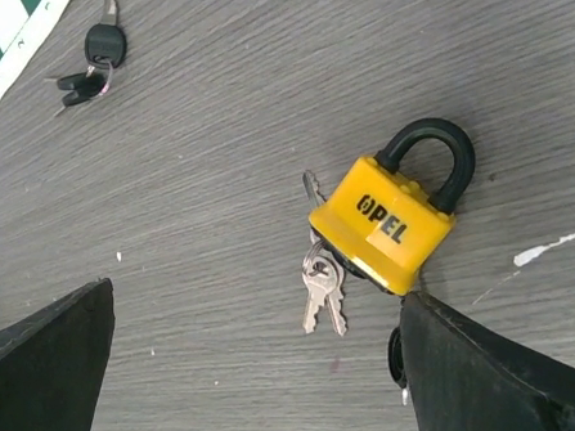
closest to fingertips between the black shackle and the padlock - the padlock
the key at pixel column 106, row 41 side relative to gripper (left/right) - left
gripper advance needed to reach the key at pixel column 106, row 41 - 19 cm
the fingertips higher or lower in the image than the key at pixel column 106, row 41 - lower
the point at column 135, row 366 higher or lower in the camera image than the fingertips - lower
